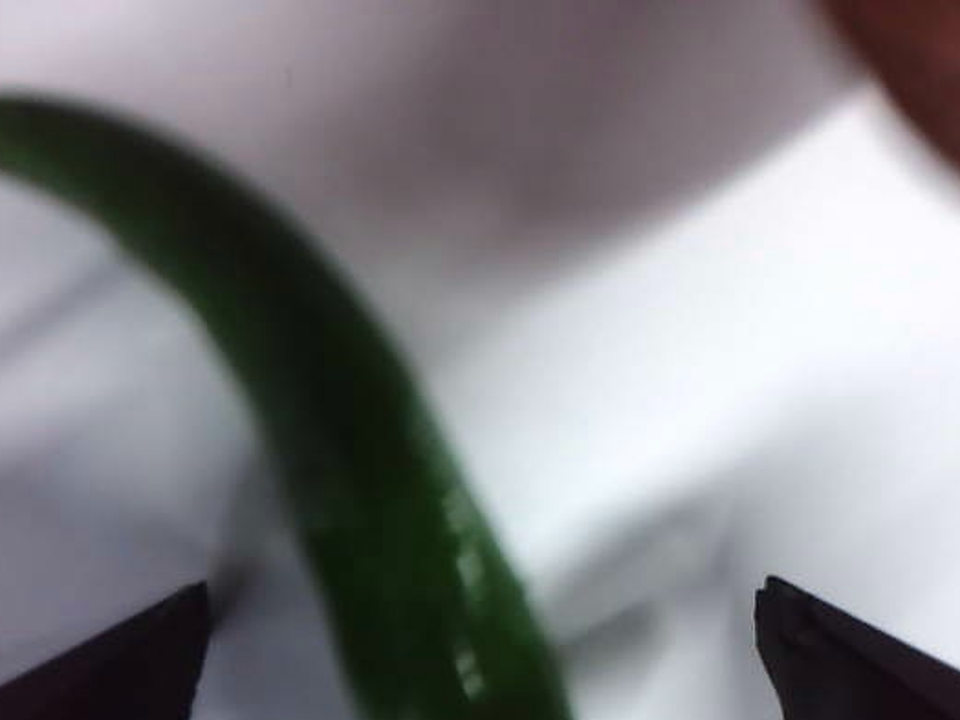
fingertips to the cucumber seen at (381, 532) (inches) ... 0.9
